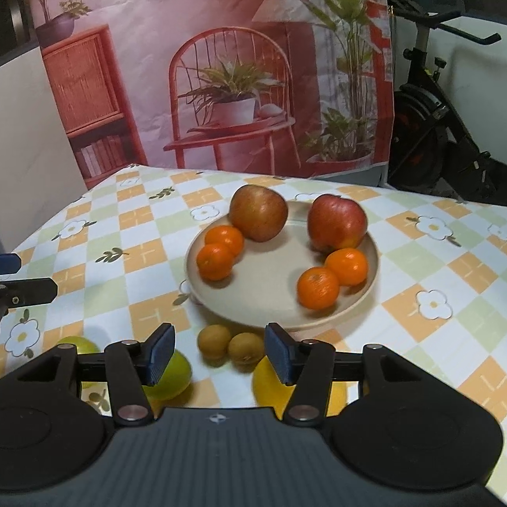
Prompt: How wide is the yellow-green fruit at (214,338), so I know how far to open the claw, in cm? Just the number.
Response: 2.6

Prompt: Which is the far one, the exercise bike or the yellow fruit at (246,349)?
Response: exercise bike

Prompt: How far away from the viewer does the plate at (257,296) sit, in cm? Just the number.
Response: 27.1

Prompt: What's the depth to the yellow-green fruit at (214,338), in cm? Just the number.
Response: 22.1

